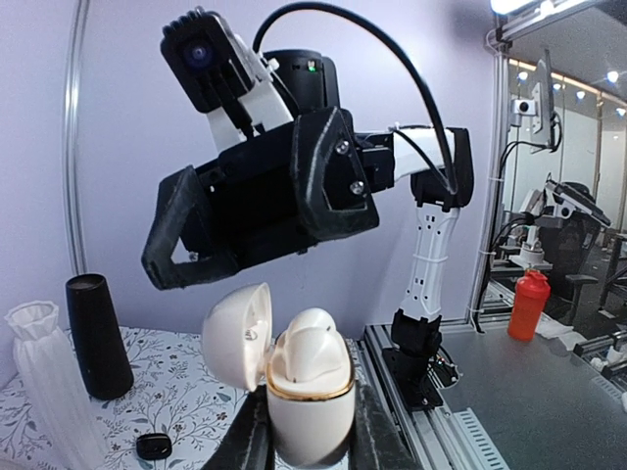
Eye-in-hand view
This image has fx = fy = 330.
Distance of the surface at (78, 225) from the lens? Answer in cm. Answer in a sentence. The z-distance from the camera to the surface at (78, 225) is 69.8 centimetres.
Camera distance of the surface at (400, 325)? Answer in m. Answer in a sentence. Seen from the camera, the surface at (400, 325) lies at a depth of 0.549 metres.
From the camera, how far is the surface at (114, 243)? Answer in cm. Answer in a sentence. The camera is separated from the surface at (114, 243) by 72.1 centimetres.
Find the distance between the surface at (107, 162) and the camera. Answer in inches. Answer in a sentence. From the lens, the surface at (107, 162) is about 26.6 inches away.
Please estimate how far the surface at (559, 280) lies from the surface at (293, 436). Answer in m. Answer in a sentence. The surface at (559, 280) and the surface at (293, 436) sit about 2.193 metres from each other.
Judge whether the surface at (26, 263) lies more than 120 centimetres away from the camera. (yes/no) no
